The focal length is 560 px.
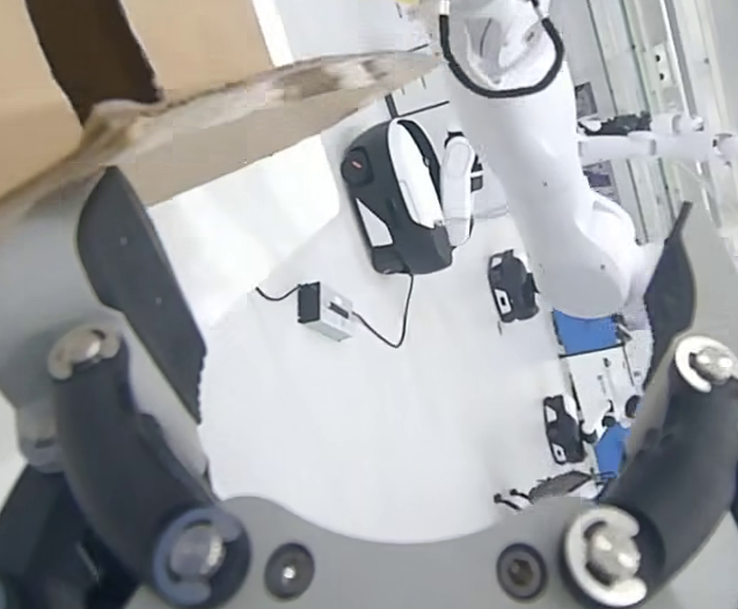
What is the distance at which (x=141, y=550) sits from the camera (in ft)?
0.248

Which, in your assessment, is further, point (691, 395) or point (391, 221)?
point (391, 221)

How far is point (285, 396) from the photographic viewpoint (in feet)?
5.692

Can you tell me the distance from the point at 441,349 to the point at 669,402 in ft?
10.179

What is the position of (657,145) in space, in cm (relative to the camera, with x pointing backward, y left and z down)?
(-198.8, -111.2, -59.7)

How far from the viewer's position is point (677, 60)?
5.538 meters

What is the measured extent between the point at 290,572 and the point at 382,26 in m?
3.691

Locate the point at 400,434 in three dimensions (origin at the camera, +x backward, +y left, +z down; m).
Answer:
(-2.467, -0.136, 0.534)

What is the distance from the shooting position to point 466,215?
2.430 meters

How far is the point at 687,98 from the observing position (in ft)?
18.617

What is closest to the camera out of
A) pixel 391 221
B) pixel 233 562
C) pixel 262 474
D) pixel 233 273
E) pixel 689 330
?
pixel 233 562

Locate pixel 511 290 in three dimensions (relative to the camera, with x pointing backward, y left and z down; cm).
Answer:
(-470.2, -120.9, -12.0)

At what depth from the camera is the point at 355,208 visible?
2459 mm

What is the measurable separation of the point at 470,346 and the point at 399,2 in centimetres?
247.8

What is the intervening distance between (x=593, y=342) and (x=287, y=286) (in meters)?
5.165

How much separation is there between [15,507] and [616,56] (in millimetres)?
7017

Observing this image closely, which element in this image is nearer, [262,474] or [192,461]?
[192,461]

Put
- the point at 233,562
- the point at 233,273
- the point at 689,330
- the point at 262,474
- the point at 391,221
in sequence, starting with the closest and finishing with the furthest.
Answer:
the point at 233,562
the point at 689,330
the point at 233,273
the point at 262,474
the point at 391,221

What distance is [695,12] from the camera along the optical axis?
17.334 ft

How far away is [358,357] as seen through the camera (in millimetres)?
2222

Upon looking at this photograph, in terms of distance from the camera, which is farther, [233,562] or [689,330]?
[689,330]

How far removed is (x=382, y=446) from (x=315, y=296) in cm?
77.2

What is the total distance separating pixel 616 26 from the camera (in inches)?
222.79
